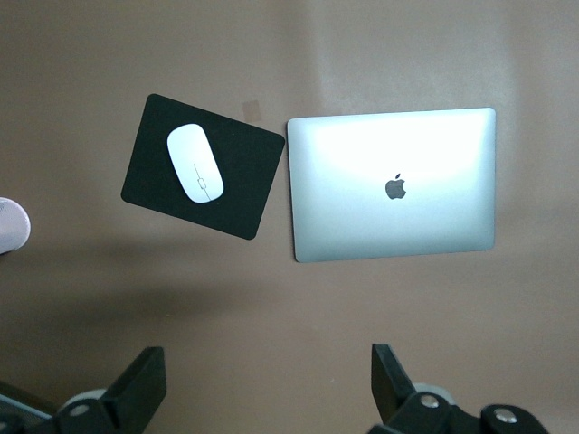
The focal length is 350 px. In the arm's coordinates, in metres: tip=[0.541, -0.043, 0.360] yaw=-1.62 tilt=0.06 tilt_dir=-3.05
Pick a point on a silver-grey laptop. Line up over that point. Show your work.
Silver-grey laptop: pixel (389, 184)
Spot straight below the gripper: (283, 227)
Gap right in the image ≈ 0.157 m
Gap up in the image ≈ 0.061 m
Image right, in the arm's axes = (cos(yaw), sin(yaw)) = (cos(-1.62), sin(-1.62)) = (-0.049, -0.999)
Image up, in the arm's axes = (-sin(yaw), cos(yaw)) = (0.999, -0.049)
Move = gap right × image right + gap up × image up = 0.157 × (-0.049, -0.999) + 0.061 × (0.999, -0.049) = (0.053, -0.160) m
New position = tip + move = (0.541, -0.043) + (0.053, -0.160) = (0.594, -0.203) m
Length of the move = √(0.053² + (-0.160)²) = 0.169 m
Lined up before the move (within 0.02 m)? 0.169 ≥ 0.02, so no
